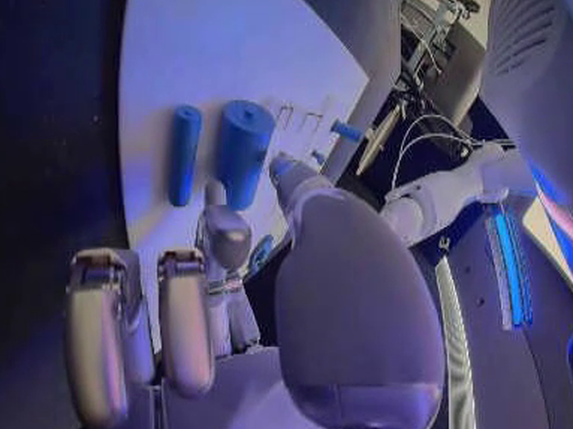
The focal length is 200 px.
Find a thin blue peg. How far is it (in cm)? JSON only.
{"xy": [184, 153], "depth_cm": 10.0}
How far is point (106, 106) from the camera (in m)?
0.067
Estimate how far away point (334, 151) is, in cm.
42.1
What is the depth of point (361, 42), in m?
0.195
